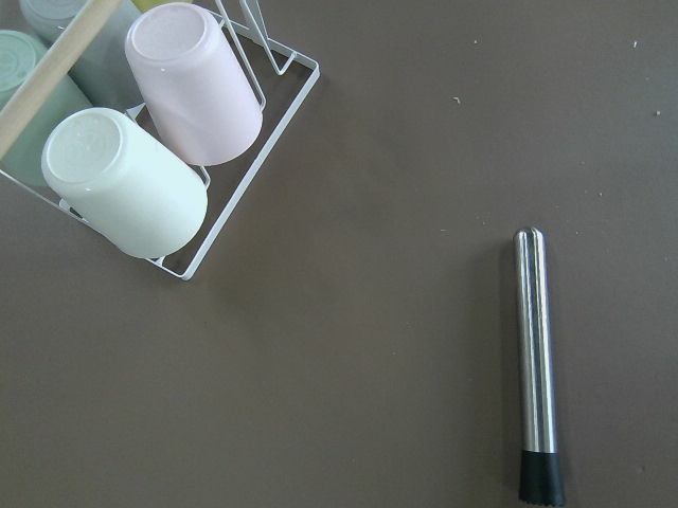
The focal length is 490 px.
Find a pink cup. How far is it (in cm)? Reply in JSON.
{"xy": [203, 106], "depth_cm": 30.5}
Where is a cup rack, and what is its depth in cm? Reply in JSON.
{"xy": [225, 177], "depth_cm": 43.8}
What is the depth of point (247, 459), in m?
0.38
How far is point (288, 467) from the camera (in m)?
0.38
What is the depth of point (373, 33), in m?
0.47
